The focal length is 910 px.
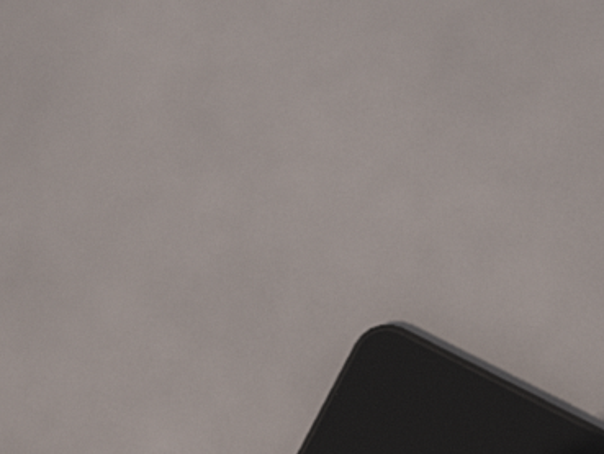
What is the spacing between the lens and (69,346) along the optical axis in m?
0.277

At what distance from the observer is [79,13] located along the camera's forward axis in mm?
308

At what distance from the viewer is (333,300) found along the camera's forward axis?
0.842ft

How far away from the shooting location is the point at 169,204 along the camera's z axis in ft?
0.918

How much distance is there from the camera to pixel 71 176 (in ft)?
0.959
